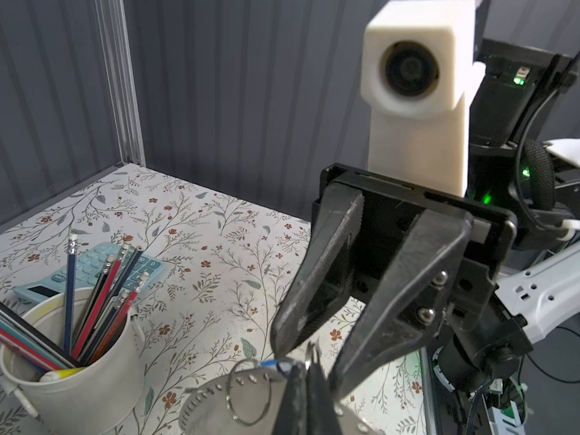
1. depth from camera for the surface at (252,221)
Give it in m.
Approx. 0.63m.
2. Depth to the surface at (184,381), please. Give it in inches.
Approx. 14in.
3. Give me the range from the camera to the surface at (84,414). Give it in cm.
Approx. 28cm.
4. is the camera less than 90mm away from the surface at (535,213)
No.
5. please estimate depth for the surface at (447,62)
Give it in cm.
Approx. 9cm.
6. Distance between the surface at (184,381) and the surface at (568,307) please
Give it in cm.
Approx. 46cm.
